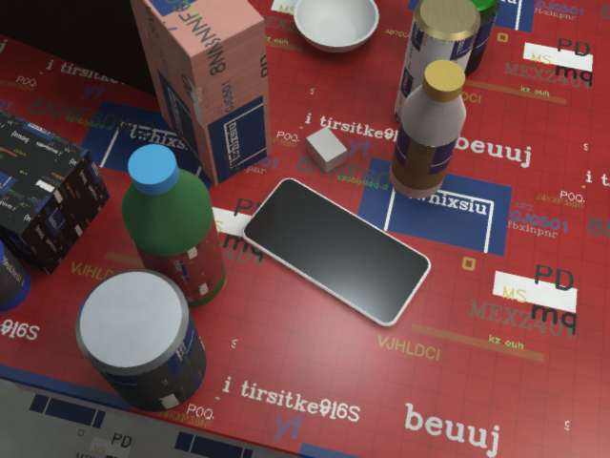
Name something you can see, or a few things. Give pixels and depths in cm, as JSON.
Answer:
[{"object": "bowl", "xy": [335, 23], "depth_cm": 71.4}, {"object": "phone", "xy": [337, 252], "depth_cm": 58.5}]

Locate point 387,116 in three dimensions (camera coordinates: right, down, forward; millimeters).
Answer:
(80, -108, 663)

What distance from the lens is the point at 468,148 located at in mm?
647

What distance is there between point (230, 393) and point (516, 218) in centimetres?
29.3

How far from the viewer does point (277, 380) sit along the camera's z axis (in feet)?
1.78

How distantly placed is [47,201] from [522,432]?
40.6cm

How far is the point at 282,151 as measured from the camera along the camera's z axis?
643mm

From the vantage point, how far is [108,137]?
648 millimetres

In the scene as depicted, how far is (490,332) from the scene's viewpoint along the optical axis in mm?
562

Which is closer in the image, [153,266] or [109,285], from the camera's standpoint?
[109,285]

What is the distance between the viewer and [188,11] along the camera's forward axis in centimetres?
49.2

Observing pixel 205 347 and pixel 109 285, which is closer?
pixel 109 285

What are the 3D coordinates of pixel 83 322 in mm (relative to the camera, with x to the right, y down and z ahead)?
(-144, 61, 446)

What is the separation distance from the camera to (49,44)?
671mm

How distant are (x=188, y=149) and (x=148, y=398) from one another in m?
0.25

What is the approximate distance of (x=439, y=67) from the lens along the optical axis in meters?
0.51

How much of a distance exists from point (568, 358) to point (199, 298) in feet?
0.99
